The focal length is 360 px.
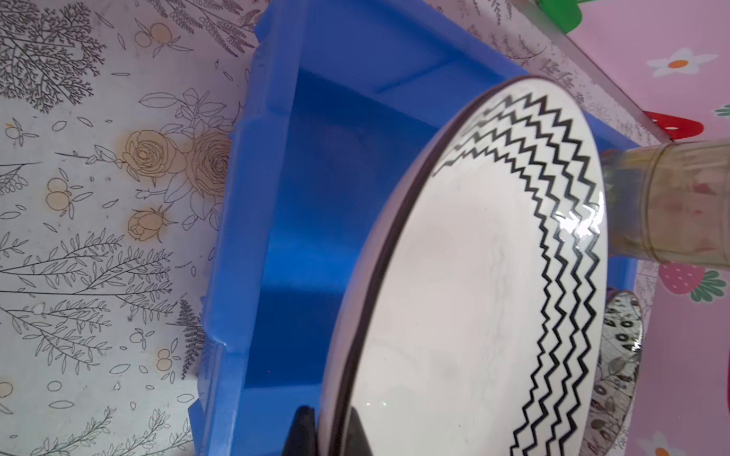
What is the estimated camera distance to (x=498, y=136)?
14.7 cm

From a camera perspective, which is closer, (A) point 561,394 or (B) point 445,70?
(A) point 561,394

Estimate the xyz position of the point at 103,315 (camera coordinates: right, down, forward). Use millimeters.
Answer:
(-154, 48, 195)

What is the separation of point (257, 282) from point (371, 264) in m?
0.084

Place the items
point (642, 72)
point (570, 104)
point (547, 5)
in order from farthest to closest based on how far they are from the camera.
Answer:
1. point (642, 72)
2. point (547, 5)
3. point (570, 104)

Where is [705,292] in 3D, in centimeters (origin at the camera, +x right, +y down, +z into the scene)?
(56.2, 9.8, 65.7)

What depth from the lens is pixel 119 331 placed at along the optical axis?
0.659ft

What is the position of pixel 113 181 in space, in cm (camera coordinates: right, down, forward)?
(-14.6, -2.5, 19.2)

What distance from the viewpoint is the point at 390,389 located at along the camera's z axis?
0.148 meters

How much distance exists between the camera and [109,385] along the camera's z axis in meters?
0.200

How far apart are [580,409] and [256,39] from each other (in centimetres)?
27.8

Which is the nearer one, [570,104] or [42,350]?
[570,104]

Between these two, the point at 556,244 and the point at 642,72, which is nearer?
the point at 556,244

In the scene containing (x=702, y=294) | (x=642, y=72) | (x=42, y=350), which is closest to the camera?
(x=42, y=350)

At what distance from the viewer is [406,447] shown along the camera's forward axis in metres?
0.159

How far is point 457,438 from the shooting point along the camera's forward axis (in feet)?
0.609

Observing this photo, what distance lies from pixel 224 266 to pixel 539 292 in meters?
0.171

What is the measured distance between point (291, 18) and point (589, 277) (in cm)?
19.6

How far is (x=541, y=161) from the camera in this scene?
17.1cm

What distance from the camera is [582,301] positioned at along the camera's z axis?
0.686 feet

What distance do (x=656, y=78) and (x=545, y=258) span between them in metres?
0.483

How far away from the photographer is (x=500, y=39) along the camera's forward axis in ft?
1.227

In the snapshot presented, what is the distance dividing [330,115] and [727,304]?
0.732m
